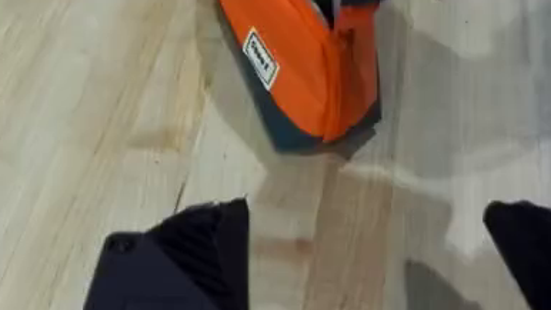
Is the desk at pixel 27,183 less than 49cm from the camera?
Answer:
Yes
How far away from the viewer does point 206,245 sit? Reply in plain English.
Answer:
Estimated at 17.4cm.
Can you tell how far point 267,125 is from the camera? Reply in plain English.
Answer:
Approximately 36.2cm.
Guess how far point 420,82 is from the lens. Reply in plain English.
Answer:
38.5cm from the camera.
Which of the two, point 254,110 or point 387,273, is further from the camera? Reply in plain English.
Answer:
Point 254,110, it's more distant.
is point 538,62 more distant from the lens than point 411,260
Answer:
Yes
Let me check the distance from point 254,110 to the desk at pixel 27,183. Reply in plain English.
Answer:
16.2cm
